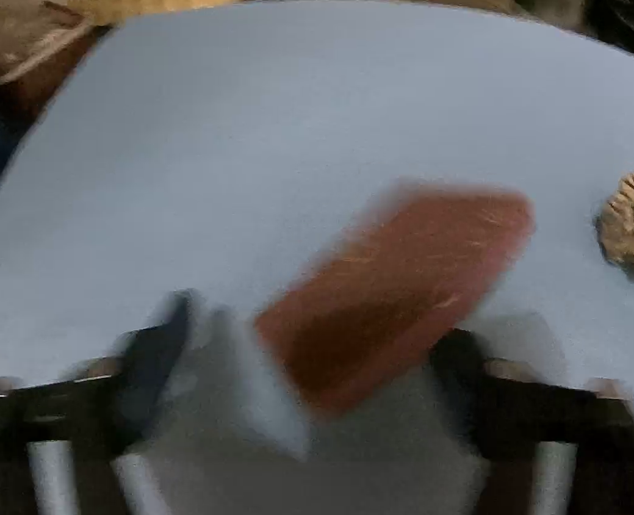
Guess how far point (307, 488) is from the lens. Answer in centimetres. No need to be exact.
11 cm
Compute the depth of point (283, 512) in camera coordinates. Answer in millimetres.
107 mm
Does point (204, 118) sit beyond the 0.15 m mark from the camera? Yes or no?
yes
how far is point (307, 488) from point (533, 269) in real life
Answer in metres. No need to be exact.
0.13 m
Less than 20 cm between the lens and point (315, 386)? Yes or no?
yes
